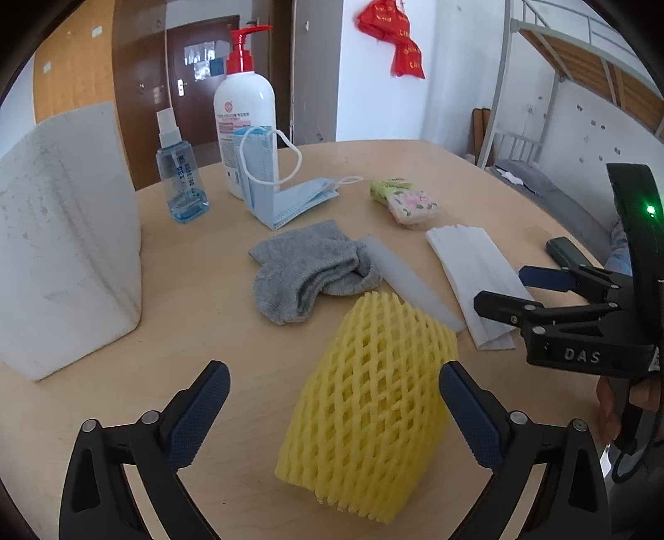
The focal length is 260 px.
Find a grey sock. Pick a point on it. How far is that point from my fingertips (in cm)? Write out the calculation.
Where the fingertips would meet: pixel (333, 355), depth: about 13.1 cm
Grey sock: pixel (314, 259), depth: about 17.2 cm
Ahead = object depth - fingertip depth = 17.2 - 13.1 = 4.1 cm
Right of the fingertips: about -1.2 cm
Down from the fingertips: about -5.5 cm
Total distance = sqrt(ahead^2 + right^2 + down^2) = sqrt(4.1^2 + (-1.2)^2 + (-5.5)^2) = 7.0 cm
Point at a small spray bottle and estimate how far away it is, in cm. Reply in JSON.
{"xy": [176, 162], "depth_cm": 19.5}
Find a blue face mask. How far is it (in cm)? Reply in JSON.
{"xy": [273, 207], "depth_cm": 21.3}
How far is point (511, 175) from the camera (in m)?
1.155
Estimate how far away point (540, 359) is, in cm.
9.1
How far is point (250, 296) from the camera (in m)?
0.175
